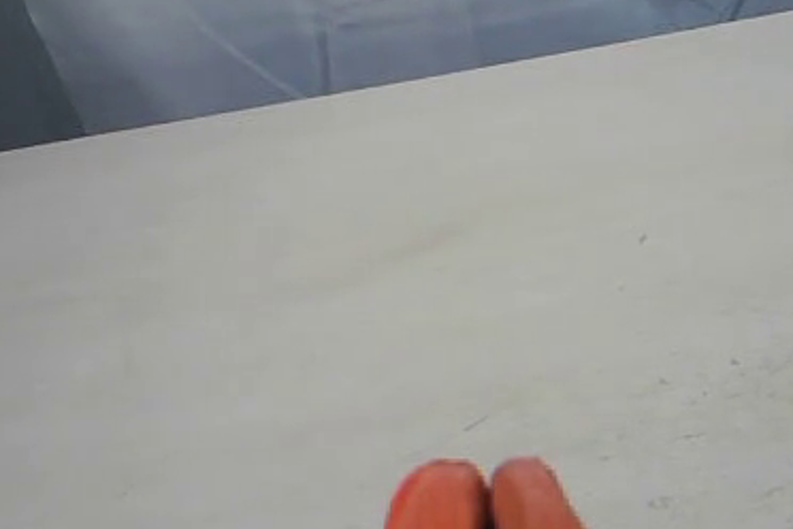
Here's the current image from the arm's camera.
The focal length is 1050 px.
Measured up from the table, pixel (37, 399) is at 0 centimetres.
